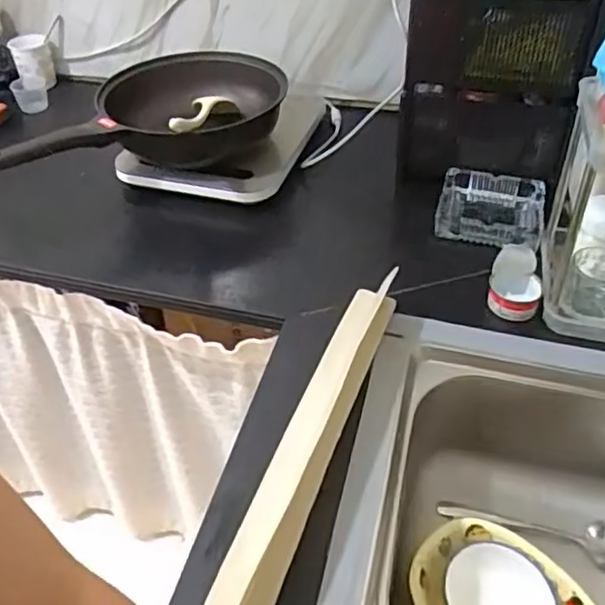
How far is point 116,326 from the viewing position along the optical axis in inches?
37.43

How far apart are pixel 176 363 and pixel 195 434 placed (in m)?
0.176

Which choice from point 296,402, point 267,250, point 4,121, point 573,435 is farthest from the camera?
point 4,121

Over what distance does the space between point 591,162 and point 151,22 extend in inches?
36.41

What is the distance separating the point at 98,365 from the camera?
1035mm

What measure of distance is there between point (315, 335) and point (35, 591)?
1.594 feet

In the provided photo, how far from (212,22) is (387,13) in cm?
34.3

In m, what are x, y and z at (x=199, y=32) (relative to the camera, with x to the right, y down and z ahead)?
(-0.204, -0.534, 1.156)

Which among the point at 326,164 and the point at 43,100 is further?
the point at 43,100

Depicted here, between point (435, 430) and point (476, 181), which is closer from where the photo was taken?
point (435, 430)

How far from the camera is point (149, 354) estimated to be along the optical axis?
996 millimetres

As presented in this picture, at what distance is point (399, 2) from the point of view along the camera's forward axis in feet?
3.161

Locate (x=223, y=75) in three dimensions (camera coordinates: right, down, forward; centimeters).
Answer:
(-14.3, -41.3, 107.3)

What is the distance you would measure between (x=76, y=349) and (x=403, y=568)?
23.88 inches

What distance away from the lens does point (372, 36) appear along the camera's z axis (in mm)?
1090

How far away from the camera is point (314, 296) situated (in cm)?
101.0

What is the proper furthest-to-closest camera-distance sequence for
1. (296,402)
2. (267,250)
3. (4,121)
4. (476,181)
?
(4,121) > (267,250) > (476,181) > (296,402)

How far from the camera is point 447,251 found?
2.947 ft

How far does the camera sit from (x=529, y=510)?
2.656ft

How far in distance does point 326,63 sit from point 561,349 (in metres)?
0.729

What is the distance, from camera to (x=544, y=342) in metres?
0.759

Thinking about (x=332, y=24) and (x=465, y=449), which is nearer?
(x=465, y=449)

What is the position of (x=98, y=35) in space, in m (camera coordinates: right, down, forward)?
(-0.432, -0.565, 1.231)
